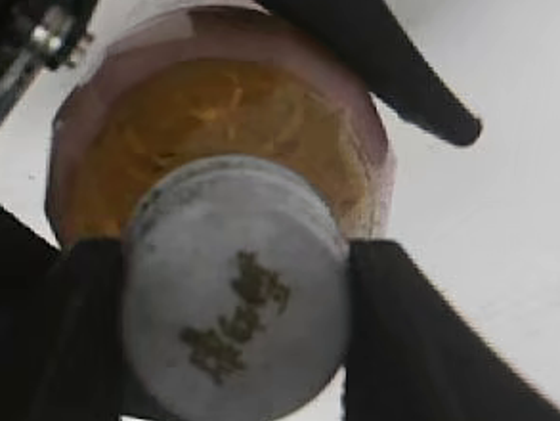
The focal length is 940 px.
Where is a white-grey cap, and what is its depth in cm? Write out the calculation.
Pixel: (236, 286)
Edge pixels: (125, 292), (346, 292)
Size in the image = 346 - 125 = 221 px
Physical size: about 2.6 cm
Distance from the camera = focal length * physical size / size in the image = 940 * 2.6 / 221 = 11.1 cm
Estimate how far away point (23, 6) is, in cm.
12.5
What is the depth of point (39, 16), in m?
0.125
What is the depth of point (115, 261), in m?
0.111
